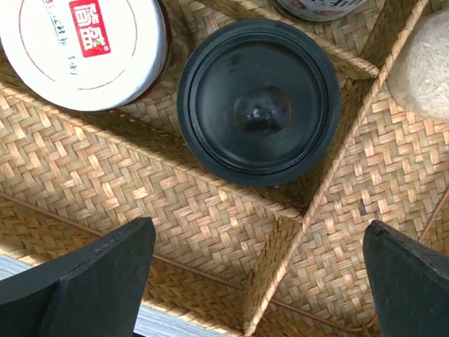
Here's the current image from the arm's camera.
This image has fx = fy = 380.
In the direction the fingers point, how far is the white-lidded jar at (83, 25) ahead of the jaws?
about 5.6 centimetres

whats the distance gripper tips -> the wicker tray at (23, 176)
about 18.9 centimetres

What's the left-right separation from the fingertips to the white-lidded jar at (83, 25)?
6.5 centimetres left

